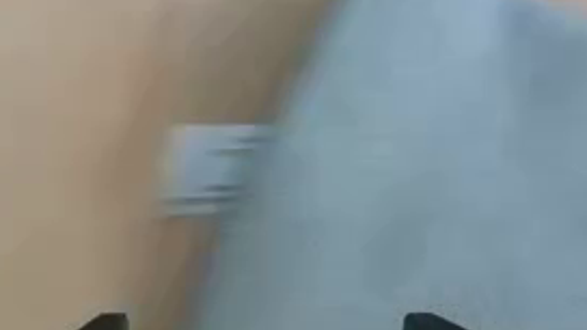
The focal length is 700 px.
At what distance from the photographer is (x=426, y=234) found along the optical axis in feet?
0.565

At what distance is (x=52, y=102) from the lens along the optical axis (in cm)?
15.8

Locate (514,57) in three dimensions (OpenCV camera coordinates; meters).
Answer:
(0.058, -0.028, 0.197)

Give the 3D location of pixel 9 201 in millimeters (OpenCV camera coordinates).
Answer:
(-62, 8, 148)

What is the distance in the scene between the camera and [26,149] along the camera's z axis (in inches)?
6.02

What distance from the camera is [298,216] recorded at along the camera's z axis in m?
0.165

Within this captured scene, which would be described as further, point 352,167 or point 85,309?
point 352,167

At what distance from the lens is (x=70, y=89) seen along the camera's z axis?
0.526 feet

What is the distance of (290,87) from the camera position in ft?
0.577

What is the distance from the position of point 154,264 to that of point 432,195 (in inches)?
2.77

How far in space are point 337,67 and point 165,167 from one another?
52 mm

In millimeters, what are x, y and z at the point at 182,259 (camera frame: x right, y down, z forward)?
(-25, 21, 154)

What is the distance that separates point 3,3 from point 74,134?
0.037 meters

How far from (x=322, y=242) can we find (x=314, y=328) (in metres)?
0.020

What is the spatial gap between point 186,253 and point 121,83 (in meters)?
0.043

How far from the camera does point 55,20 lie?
6.49 inches

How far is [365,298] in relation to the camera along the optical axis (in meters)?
0.163

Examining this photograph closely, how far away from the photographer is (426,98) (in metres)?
0.185

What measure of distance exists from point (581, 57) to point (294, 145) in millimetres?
87

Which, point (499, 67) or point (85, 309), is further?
point (499, 67)
